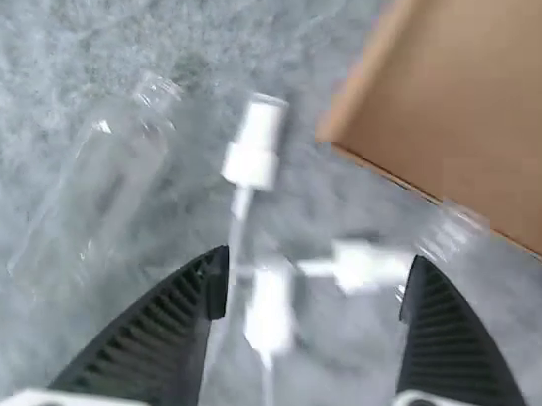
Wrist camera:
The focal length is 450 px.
Please verify whether the lens is less than 20 centimetres from the spot at pixel (x=96, y=367). Return a boolean. -> true
Given the spot at pixel (x=501, y=67) and the spot at pixel (x=439, y=376), return the one closer to the camera. Answer in a sentence. -> Looking at the spot at pixel (x=501, y=67) and the spot at pixel (x=439, y=376), what sits nearer the lens is the spot at pixel (x=439, y=376).
Camera-to-spot at pixel (x=474, y=173) range, in cm? Answer in a sentence. -> The photo places the spot at pixel (x=474, y=173) at a depth of 21.3 centimetres.
What's the distance to the spot at pixel (x=460, y=341) from the camera position, in cm? Answer in a sentence. -> The spot at pixel (x=460, y=341) appears at a camera distance of 9.4 centimetres.
How far from the camera would you say the spot at pixel (x=127, y=319) is, in cm? Answer in a sentence. -> The range from the camera to the spot at pixel (x=127, y=319) is 10.1 centimetres.
what depth is the spot at pixel (x=82, y=390) at
(in cm) Answer in a sentence. -> Looking through the camera, the spot at pixel (x=82, y=390) is about 8.2 centimetres away.
